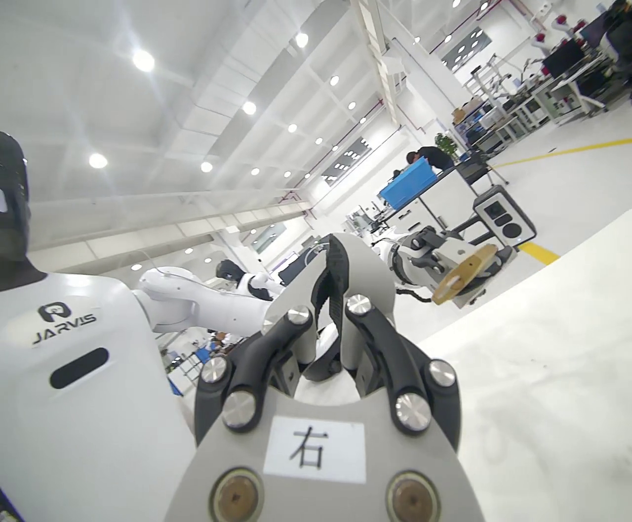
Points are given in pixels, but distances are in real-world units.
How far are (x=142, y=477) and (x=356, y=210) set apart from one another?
21.044 feet

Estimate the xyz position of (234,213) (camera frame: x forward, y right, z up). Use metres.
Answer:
(6.191, -2.288, 1.000)

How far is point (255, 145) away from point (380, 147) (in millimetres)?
3384

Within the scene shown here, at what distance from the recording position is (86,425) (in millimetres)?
248

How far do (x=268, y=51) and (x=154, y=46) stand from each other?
137.9cm

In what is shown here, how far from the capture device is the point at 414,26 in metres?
4.494

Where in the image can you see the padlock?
(463, 275)

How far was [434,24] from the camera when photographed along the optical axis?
4697 mm

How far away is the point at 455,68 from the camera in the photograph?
5504 millimetres

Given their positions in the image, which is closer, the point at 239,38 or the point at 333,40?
the point at 239,38

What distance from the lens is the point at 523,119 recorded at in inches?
187.59

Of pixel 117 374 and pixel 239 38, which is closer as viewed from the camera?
pixel 117 374

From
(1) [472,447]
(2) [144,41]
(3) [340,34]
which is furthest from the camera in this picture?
(3) [340,34]

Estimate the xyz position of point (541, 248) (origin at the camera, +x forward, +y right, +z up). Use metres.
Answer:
(1.726, 1.699, 0.017)

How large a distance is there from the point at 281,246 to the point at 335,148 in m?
3.180

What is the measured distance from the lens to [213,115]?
3.249m

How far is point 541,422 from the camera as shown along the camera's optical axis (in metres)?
0.259

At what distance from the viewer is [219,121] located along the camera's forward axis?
134.58 inches
